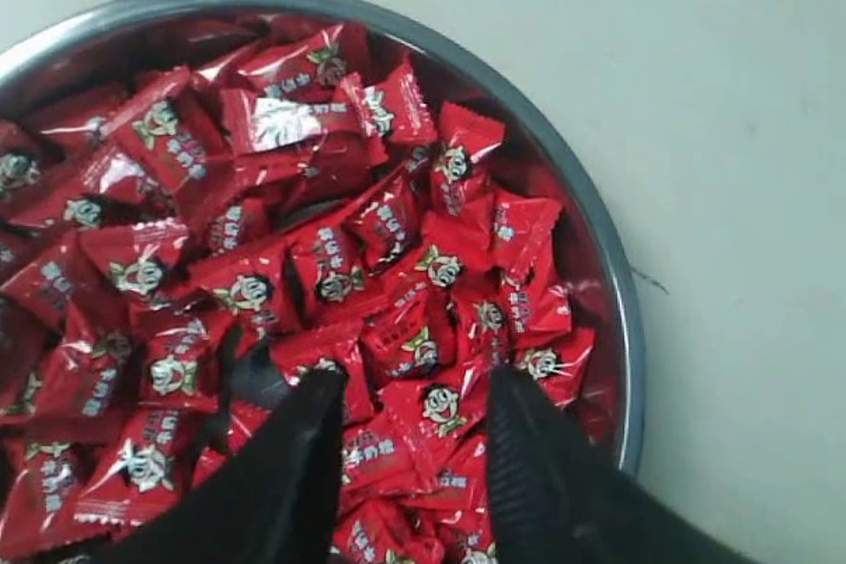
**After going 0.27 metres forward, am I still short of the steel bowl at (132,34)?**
no

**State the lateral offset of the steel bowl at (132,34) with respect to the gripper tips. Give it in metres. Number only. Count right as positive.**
-0.083

